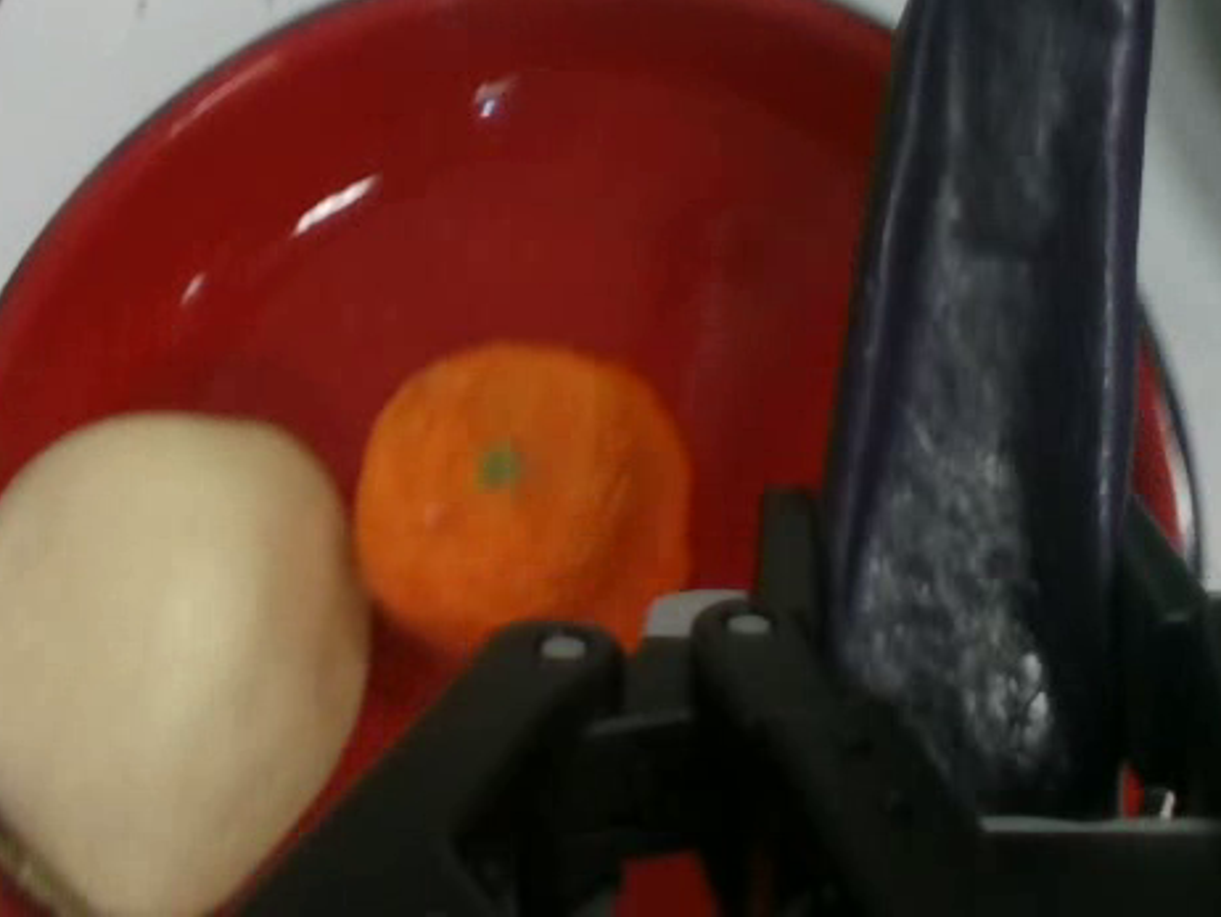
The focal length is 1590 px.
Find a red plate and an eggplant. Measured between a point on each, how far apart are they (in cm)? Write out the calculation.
Red plate: at (606, 151), depth ~ 34.1 cm
Eggplant: at (981, 426), depth ~ 16.2 cm
Offset across the image ~ 6.3 cm
Depth offset = 34.1 - 16.2 = 17.9 cm
Total distance = sqrt(offset across the image**2 + depth offset**2) = sqrt(6.3**2 + 17.9**2) = 19.0 cm
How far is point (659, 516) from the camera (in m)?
0.291
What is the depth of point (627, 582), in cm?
28.4
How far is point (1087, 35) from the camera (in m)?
0.173
